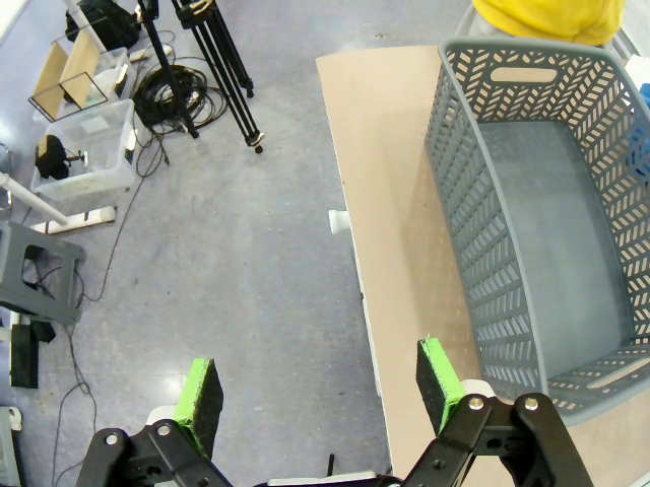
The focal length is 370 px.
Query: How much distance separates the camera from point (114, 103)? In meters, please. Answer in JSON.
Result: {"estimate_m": 1.349}
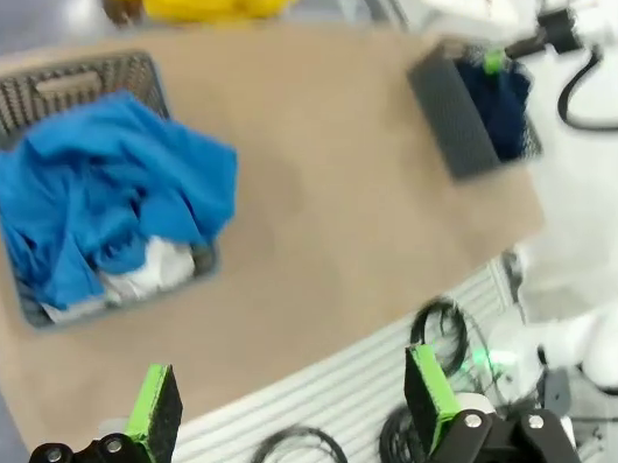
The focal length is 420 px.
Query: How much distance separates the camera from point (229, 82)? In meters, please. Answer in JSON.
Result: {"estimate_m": 0.656}
